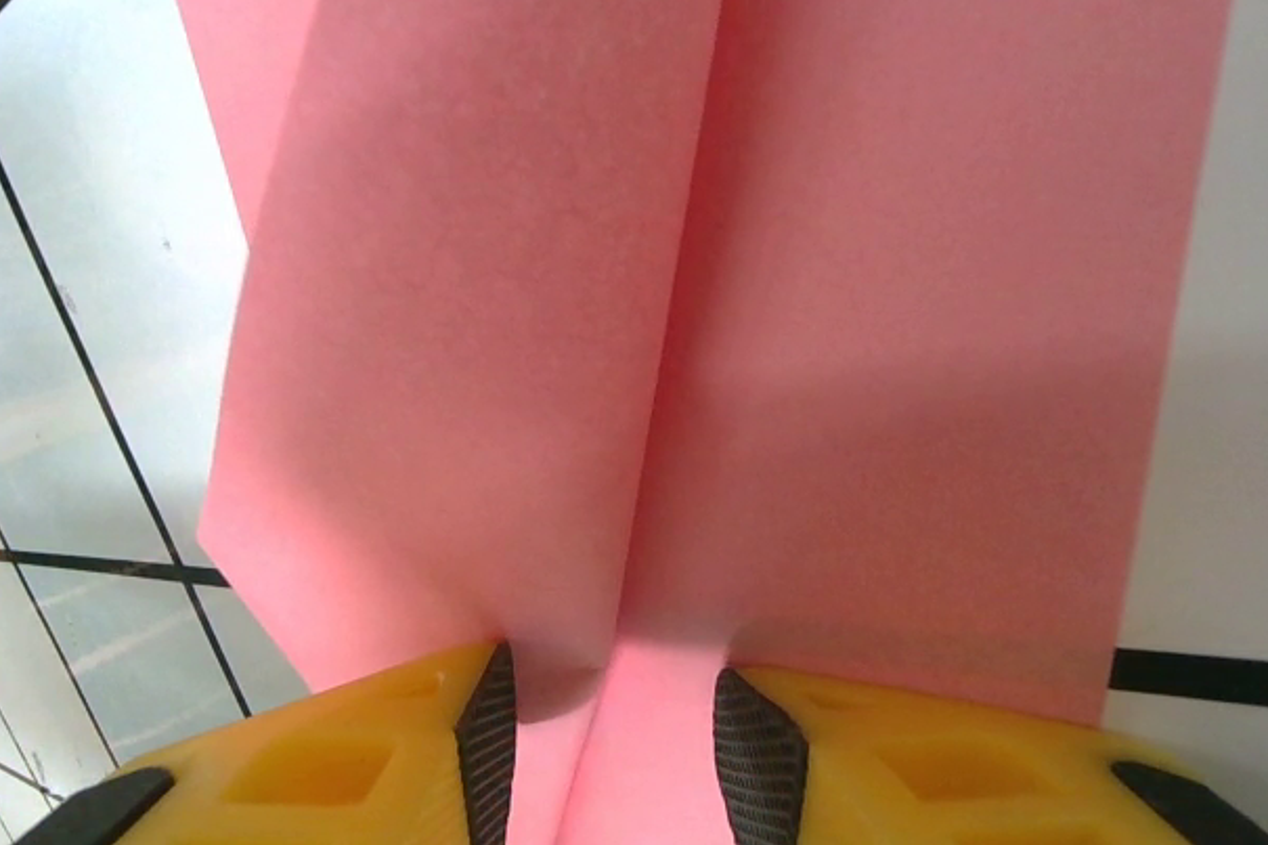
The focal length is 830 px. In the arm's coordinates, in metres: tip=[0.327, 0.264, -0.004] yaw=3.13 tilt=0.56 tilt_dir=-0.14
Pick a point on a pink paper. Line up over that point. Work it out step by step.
Pink paper: at (466, 250)
Going straight down, the gripper lands at: (640, 681)
Error right in the picture ≈ -0.014 m
Error up in the picture ≈ 0.050 m
Picture right, in the arm's axes = (cos(yaw), sin(yaw)) = (cos(3.13), sin(3.13)) = (-1.000, 0.012)
Picture up, in the arm's axes = (-sin(yaw), cos(yaw)) = (-0.012, -1.000)
Move = error right · picture right + error up · picture up = -0.014 · (-1.000, 0.012) + 0.050 · (-0.012, -1.000) = (0.013, -0.050) m
Goal = tip + move = (0.327, 0.264) + (0.013, -0.050) = (0.340, 0.214) m
Length of the move = √(0.013² + (-0.050)²) = 0.052 m
Lined up before moving (within 0.02 m)? 0.052 ≥ 0.02, so no
